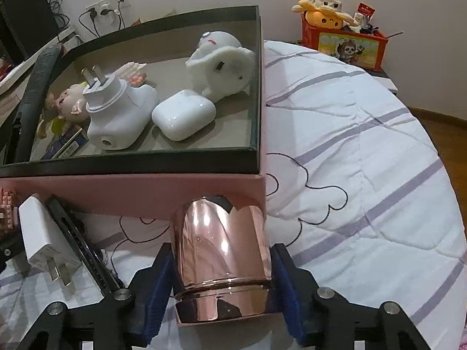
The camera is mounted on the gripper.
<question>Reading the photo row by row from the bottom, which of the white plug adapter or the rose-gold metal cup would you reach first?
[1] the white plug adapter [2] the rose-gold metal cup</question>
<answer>[2]</answer>
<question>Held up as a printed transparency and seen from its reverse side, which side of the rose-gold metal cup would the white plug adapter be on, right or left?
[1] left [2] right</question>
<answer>[2]</answer>
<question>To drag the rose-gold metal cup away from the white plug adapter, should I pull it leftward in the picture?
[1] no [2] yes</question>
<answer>[1]</answer>
